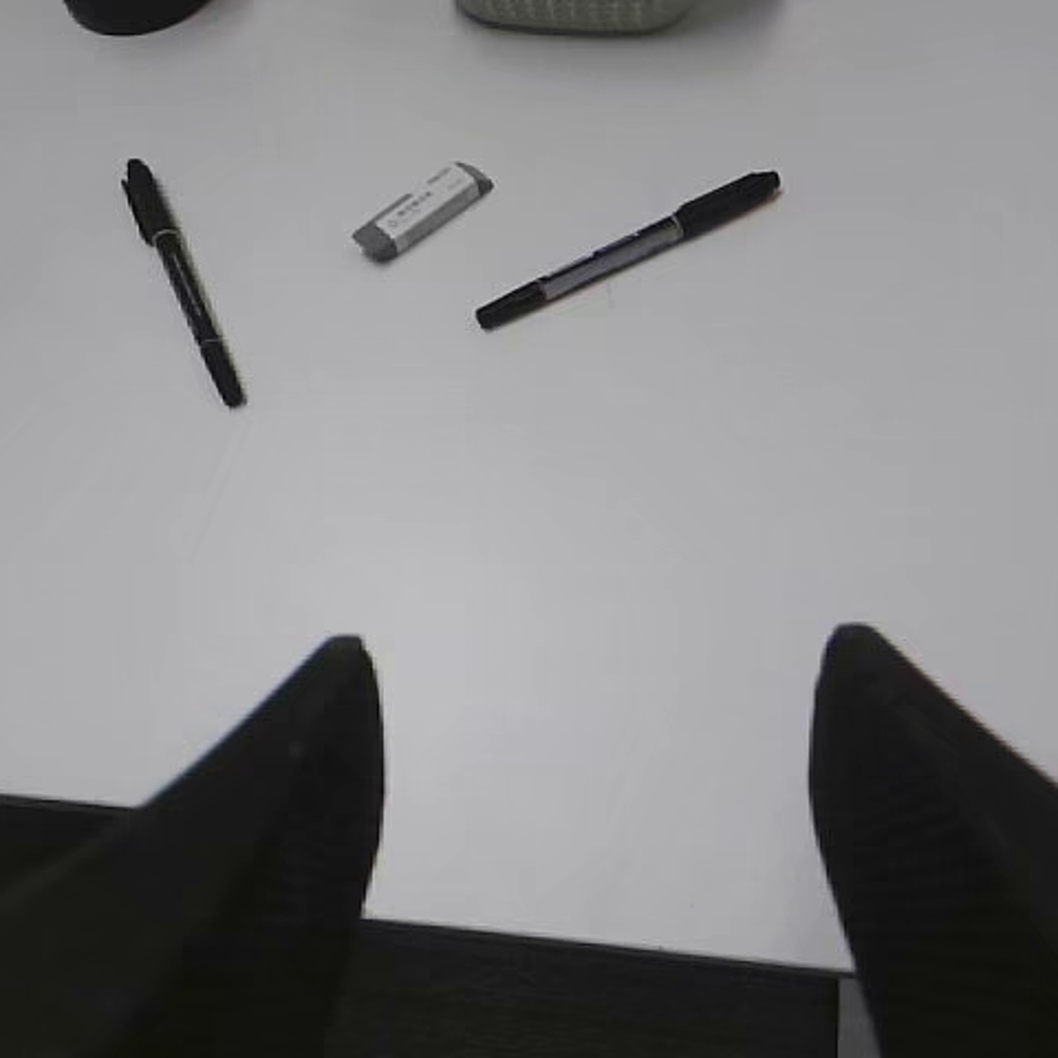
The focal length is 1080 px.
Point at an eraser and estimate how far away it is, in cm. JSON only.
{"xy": [422, 210], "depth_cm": 44.3}
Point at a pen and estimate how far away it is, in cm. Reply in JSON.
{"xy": [157, 230], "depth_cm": 44.7}
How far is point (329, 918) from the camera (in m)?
0.102
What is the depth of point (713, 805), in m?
0.327
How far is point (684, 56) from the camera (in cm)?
49.6
